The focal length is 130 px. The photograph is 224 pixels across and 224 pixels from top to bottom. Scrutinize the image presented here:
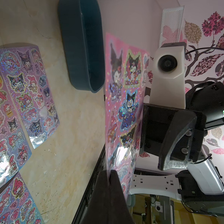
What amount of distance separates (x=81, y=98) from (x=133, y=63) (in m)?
0.359

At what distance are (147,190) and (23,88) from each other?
0.488 meters

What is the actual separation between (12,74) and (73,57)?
15.4 centimetres

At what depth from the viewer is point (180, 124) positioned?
0.143m

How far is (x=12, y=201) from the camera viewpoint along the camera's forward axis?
19.9cm

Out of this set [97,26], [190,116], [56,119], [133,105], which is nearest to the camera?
[133,105]

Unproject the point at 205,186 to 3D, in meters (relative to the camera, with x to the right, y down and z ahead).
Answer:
(0.240, 0.180, 0.342)

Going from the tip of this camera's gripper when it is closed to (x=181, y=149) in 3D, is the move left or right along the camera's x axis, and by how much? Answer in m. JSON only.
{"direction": "right", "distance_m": 0.090}

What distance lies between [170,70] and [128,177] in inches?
5.17

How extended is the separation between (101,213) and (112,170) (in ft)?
0.106

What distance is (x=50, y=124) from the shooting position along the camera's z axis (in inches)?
10.62

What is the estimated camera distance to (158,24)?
58.1 cm

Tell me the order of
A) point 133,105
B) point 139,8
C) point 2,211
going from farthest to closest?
point 139,8, point 2,211, point 133,105

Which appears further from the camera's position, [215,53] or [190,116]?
[215,53]

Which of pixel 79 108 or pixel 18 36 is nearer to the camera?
pixel 18 36

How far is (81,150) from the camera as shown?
1.460 feet

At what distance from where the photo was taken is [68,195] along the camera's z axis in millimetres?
373

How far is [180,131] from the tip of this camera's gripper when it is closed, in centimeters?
9.1

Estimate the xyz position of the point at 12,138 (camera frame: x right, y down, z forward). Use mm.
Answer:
(-158, 38, 191)

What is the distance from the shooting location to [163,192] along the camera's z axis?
0.454 metres

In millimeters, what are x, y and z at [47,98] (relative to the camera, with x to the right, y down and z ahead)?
(-140, -27, 263)

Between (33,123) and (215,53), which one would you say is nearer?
(33,123)

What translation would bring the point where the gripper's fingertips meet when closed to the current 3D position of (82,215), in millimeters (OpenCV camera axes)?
(-103, 301, 362)

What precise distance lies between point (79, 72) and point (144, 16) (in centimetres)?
47.7

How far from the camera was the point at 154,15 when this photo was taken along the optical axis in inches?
22.45

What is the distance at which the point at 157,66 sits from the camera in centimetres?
16.7

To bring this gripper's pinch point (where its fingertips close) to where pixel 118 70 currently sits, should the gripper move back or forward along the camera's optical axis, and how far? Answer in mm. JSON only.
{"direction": "back", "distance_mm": 25}
